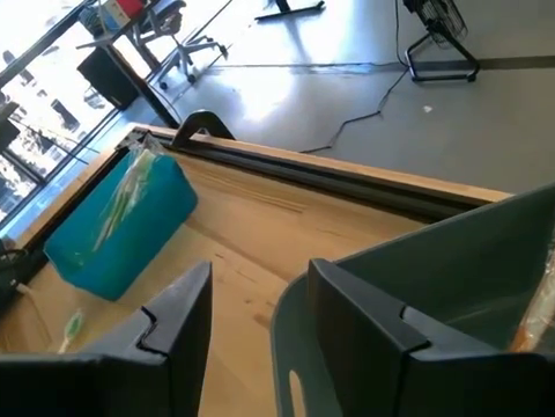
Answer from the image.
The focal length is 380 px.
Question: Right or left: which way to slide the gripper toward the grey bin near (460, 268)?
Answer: Right

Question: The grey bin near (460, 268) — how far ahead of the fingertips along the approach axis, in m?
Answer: 0.095 meters

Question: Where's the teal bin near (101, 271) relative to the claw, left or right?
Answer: Left

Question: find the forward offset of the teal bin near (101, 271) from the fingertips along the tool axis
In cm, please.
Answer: 26.9 centimeters

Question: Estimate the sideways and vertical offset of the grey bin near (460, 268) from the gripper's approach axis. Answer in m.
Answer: 0.123 meters right and 0.053 meters down

